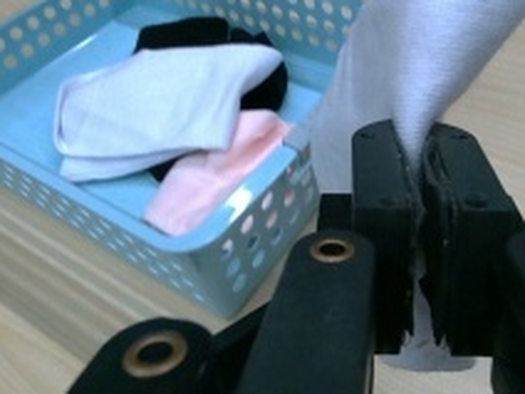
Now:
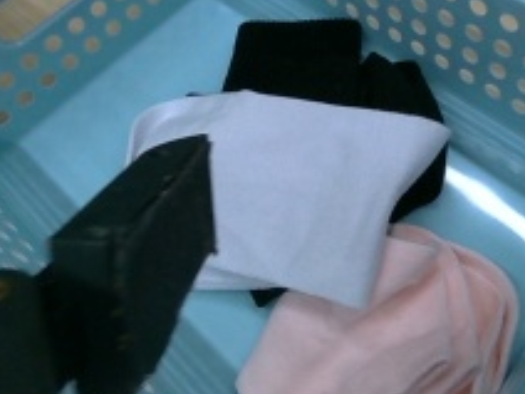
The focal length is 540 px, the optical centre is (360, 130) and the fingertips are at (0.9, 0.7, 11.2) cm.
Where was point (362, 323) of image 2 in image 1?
[228, 169]
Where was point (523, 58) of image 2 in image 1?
[340, 10]
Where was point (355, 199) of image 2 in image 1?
[217, 90]
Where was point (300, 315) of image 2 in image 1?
[186, 169]
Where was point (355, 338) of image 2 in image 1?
[223, 177]
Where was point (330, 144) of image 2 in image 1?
[201, 67]
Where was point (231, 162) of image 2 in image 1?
[135, 90]
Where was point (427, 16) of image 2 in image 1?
out of view
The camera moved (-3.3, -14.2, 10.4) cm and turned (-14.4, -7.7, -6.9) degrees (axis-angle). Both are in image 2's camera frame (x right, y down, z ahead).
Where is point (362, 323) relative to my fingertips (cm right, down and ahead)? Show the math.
Match in image 1: (228, 169)
Lens distortion: small
Corrected for the turn = (228, 169) rotated by (14.4, 7.7, 6.9) degrees = (306, 21)
Disparity in y = 21 − 323 = -302 px
Pixels from centre = 21 − 130 = -109 px
Depth = (focal length × move down − pixels from centre × move ahead) / disparity = (540 × (-14.2) − (-109) × 10.4) / (-302) = (-7668 − (-1133.6)) / (-302) = -6534.4 / (-302) = 21.6 cm
Right of the camera = (x − centre x) × depth / focal length = (362 − 360) × 21.6 / 540 = 0.1 cm
Down from the camera = (y − centre y) × depth / focal length = (323 − 130) × 21.6 / 540 = 7.7 cm
From the fingertips = (right, down, depth) − fingertips = (0.1, 7.7, 21.6) − (0.9, 0.7, 11.2) = (-0.8, 7.0, 10.4) cm
Between the fingers? no
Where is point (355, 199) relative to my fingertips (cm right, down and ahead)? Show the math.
Match in image 1: (217, 90)
Lens distortion: small
Corrected for the turn = (217, 90) rotated by (14.4, 7.7, 6.9) degrees = (301, -62)
Disparity in y = -62 − 199 = -261 px
Pixels from centre = -62 − 130 = -192 px
Depth = (focal length × move down − pixels from centre × move ahead) / disparity = (540 × (-14.2) − (-192) × 10.4) / (-261) = (-7668 − (-1996.8)) / (-261) = -5671.2 / (-261) = 21.7 cm
Right of the camera = (x − centre x) × depth / focal length = (355 − 360) × 21.7 / 540 = -0.2 cm
Down from the camera = (y − centre y) × depth / focal length = (199 − 130) × 21.7 / 540 = 2.8 cm
From the fingertips = (right, down, depth) − fingertips = (-0.2, 2.8, 21.7) − (0.9, 0.7, 11.2) = (-1.1, 2.1, 10.5) cm
Between the fingers? no
